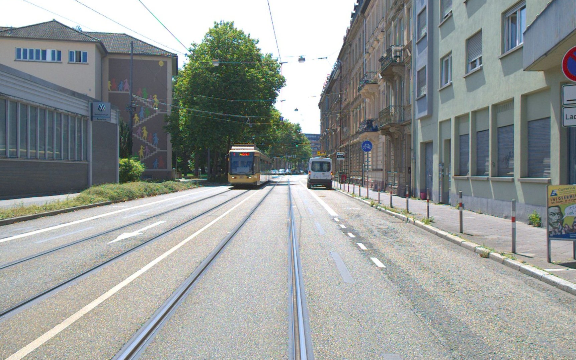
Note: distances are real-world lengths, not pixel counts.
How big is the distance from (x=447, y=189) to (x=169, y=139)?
45.0 meters

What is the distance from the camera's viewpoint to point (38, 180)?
1143 inches

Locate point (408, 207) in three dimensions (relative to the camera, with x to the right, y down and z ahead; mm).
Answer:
(5014, 1074, 22312)

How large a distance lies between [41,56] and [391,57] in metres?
38.1

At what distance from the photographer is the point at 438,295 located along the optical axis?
679 cm

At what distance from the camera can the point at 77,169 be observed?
113 feet

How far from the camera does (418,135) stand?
28094 mm

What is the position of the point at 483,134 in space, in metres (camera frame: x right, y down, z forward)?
(7.06, -1.56, 19.36)

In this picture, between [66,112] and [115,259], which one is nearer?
[115,259]

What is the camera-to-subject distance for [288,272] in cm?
840

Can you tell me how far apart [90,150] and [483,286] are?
33.0 m

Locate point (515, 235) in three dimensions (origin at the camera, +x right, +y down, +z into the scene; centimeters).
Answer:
(528, 123, 1248)

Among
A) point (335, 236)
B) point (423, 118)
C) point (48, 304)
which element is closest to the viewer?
point (48, 304)

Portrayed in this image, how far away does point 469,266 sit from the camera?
927 centimetres

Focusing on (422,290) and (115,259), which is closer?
(422,290)

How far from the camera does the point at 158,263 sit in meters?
8.85

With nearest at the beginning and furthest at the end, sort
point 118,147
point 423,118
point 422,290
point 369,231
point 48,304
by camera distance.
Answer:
1. point 48,304
2. point 422,290
3. point 369,231
4. point 423,118
5. point 118,147

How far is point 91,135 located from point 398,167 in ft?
66.6

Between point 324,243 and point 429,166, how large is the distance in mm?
16848

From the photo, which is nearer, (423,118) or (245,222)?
(245,222)

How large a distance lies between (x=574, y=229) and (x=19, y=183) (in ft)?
80.8

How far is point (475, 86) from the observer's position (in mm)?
19623

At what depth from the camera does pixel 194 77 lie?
5694cm
